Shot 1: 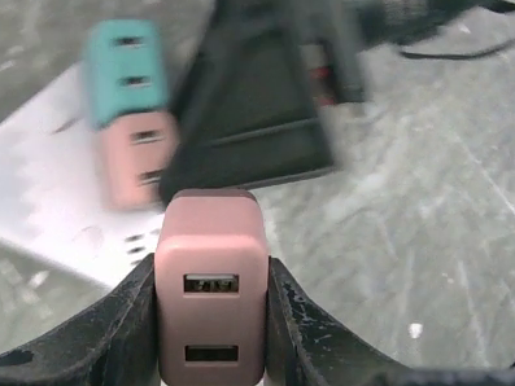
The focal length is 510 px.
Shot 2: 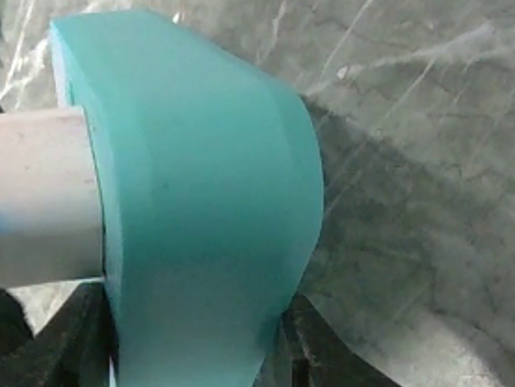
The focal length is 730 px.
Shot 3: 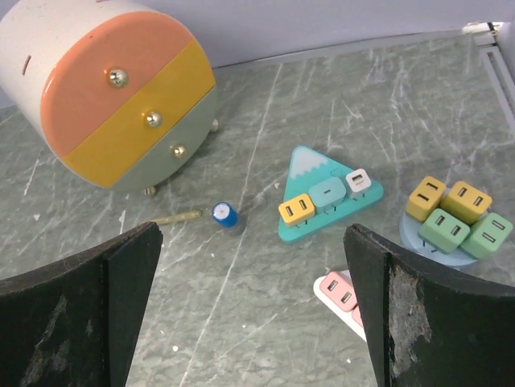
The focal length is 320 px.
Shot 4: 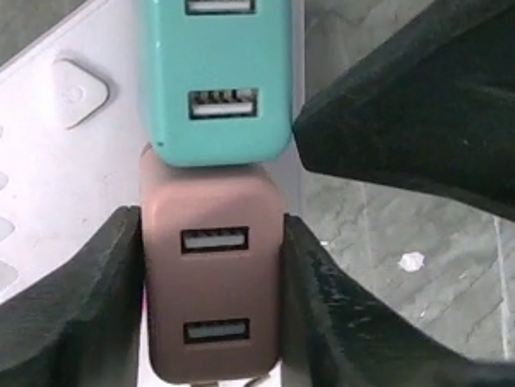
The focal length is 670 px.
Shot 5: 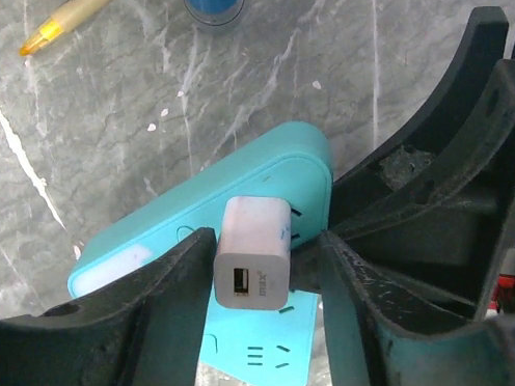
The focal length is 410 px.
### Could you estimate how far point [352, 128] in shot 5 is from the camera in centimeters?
22.8cm

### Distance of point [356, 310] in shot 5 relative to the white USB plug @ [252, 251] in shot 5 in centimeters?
5.6cm

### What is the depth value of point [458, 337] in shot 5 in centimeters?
3.9cm

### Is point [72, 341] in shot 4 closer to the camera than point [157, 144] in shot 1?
yes

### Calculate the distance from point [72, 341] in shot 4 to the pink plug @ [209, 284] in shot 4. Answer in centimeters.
4.3cm

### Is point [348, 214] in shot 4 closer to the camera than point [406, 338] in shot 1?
yes

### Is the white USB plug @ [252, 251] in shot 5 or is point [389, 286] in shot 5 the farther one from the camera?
the white USB plug @ [252, 251] in shot 5

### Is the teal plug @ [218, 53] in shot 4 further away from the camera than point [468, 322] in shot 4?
no

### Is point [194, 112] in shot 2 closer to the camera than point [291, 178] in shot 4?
yes

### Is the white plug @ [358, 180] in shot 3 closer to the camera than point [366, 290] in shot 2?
no

